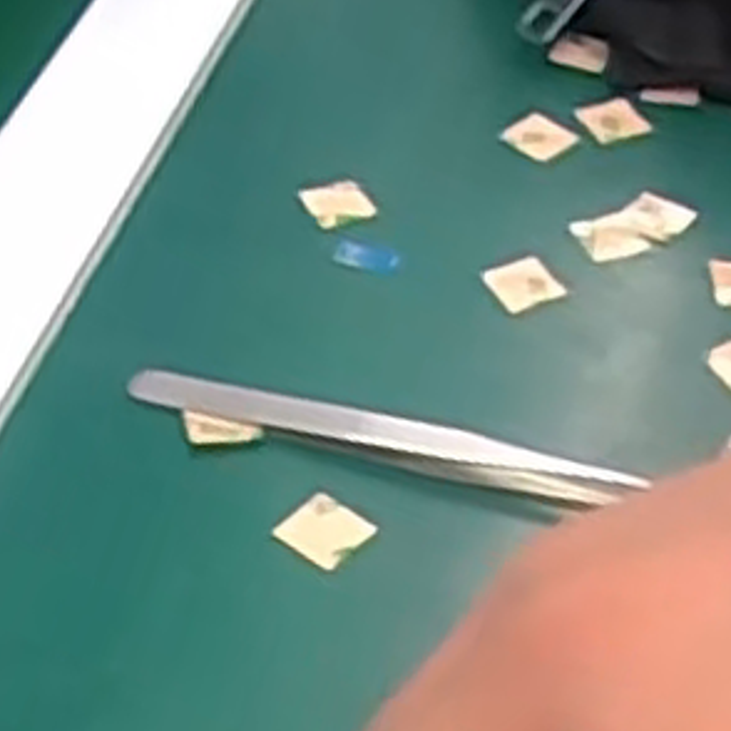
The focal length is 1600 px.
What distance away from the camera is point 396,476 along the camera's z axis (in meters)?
0.331

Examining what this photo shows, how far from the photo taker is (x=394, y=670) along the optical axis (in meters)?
0.303

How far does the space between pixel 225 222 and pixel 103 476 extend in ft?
0.290

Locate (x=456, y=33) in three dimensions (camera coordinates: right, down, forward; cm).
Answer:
(2.5, -9.3, 46.2)

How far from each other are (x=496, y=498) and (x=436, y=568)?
2.2 cm

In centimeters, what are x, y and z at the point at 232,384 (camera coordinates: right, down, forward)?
(-2.9, 0.4, 35.0)

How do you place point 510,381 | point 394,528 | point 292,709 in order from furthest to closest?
point 510,381
point 394,528
point 292,709

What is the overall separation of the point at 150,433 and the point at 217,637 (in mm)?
55

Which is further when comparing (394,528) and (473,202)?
(473,202)

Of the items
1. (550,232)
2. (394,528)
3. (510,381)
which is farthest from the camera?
(550,232)

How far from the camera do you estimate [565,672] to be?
0.173 metres

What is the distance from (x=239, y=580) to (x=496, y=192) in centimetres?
13.9

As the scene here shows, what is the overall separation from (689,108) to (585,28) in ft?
0.128

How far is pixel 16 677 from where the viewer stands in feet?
0.969

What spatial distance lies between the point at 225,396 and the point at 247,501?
1.11 inches

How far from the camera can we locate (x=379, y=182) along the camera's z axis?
407mm

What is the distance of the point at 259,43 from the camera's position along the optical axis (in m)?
0.451

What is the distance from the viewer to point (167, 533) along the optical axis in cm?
32.2

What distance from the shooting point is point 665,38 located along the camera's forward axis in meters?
0.444

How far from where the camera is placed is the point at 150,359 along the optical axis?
0.357 m

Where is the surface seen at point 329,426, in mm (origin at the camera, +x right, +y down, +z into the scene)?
(-8, 13, 338)

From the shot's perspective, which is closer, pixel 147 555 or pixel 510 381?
pixel 147 555
